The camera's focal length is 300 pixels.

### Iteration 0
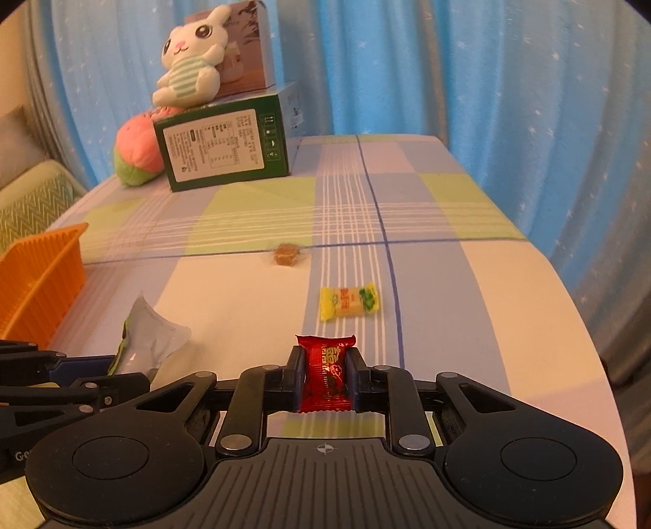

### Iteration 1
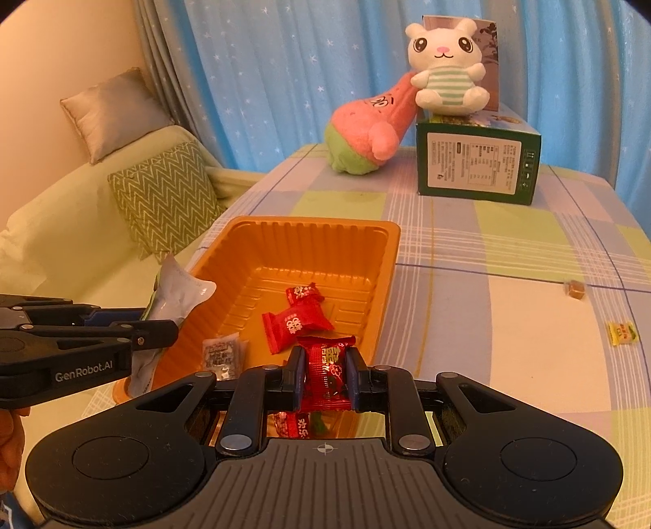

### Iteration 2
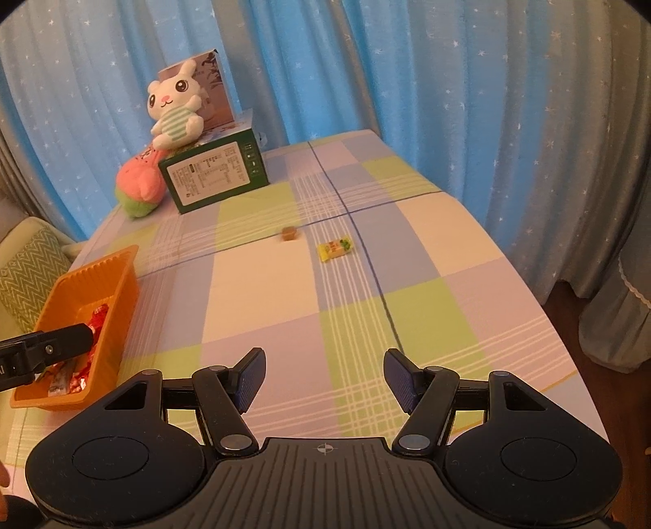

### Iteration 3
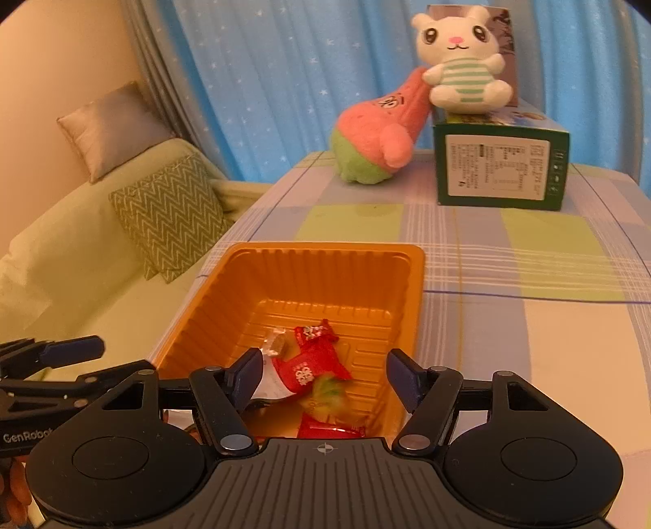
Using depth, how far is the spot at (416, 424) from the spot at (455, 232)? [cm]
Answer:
35.7 cm
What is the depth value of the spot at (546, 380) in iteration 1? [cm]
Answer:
22.6 cm
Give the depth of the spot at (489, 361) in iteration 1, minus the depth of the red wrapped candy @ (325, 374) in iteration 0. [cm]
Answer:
12.9 cm
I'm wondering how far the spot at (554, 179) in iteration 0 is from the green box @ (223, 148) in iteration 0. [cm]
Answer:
72.8 cm
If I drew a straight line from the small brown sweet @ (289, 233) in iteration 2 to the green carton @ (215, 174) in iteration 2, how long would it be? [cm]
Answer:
24.1 cm
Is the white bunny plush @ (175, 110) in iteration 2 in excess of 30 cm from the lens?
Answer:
Yes
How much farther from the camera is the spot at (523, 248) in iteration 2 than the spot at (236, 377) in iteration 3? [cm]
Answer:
94.7 cm
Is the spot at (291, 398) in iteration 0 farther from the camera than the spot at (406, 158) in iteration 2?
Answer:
No
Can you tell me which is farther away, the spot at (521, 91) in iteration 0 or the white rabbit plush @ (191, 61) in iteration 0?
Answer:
The spot at (521, 91) in iteration 0
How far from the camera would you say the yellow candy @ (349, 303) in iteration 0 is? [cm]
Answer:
22.8 cm
